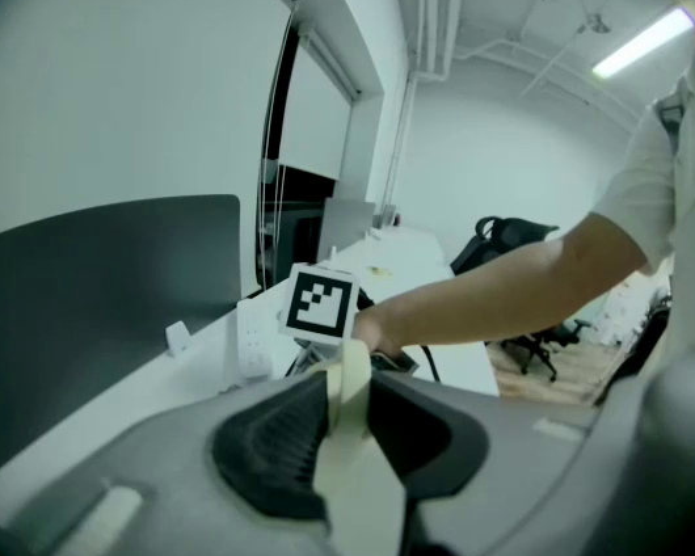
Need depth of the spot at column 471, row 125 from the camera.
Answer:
191.4 cm.
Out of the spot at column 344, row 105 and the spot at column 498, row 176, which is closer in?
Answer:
The spot at column 344, row 105.
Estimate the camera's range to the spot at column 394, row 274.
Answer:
84.6 cm.
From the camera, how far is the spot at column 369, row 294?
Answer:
63.1 cm.
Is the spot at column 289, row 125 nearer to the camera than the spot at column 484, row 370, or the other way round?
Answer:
The spot at column 484, row 370.
